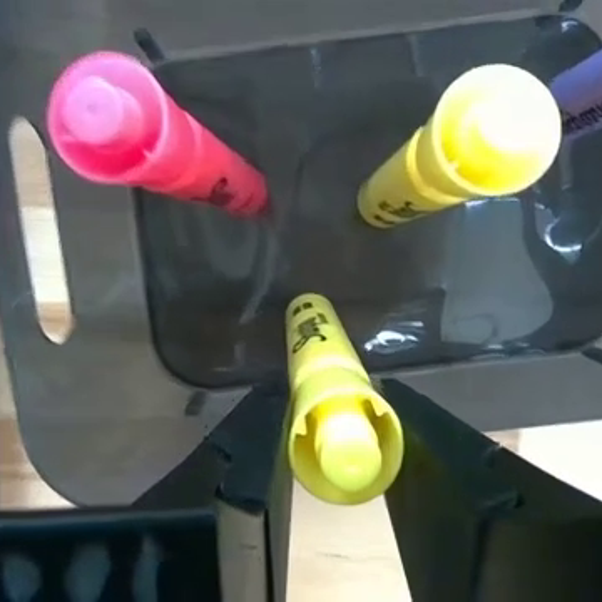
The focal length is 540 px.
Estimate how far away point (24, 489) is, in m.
0.210
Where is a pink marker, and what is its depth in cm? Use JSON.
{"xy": [129, 139], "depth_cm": 7.7}
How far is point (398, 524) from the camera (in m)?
0.089
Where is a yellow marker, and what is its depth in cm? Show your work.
Position in the image: (479, 153)
Edge pixels: (424, 125), (503, 195)
Span in pixels = sqrt((503 - 424)^2 + (195 - 125)^2) = 106 px
Actual span ≈ 1.6 cm
Distance from the camera = focal length * actual span / span in pixels = 540 * 1.6 / 106 = 8.2 cm
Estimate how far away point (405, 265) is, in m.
0.200
